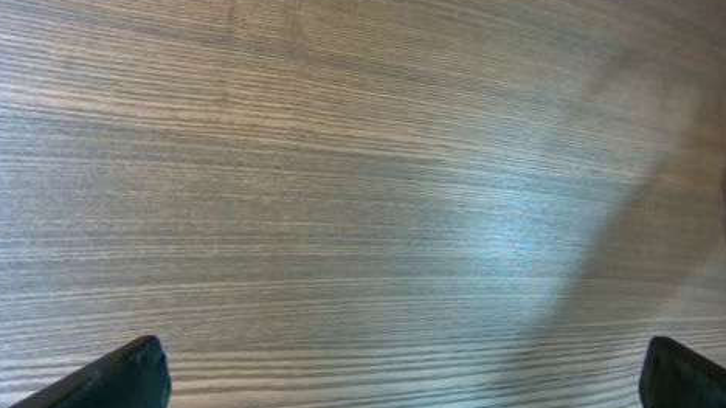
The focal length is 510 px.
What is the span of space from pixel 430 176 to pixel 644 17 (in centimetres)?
26.3

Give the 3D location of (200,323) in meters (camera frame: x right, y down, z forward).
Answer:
(-0.088, 0.065, 0.288)

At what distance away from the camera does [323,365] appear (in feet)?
1.029

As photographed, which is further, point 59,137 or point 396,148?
point 396,148

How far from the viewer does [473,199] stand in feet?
1.157

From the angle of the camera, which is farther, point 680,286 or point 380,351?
point 680,286

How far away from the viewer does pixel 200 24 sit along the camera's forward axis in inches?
11.19

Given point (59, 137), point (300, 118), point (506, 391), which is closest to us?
point (59, 137)

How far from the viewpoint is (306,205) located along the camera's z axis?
0.308 meters

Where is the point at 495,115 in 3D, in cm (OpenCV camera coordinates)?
(9.7, -6.5, 35.9)

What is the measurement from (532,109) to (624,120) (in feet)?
0.332

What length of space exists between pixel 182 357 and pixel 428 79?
226 mm

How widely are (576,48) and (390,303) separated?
252 mm

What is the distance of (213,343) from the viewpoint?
29.0 cm

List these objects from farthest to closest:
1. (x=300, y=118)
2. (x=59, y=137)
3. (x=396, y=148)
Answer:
1. (x=396, y=148)
2. (x=300, y=118)
3. (x=59, y=137)

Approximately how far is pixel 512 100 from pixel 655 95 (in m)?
0.163

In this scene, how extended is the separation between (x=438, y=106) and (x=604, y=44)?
0.175 metres

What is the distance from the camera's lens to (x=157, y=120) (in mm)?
277

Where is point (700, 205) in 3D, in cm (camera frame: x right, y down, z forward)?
(32.1, 0.2, 44.9)

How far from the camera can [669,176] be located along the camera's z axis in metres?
0.432

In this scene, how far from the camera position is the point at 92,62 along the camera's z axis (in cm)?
26.5

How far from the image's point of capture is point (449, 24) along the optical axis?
1.125 ft
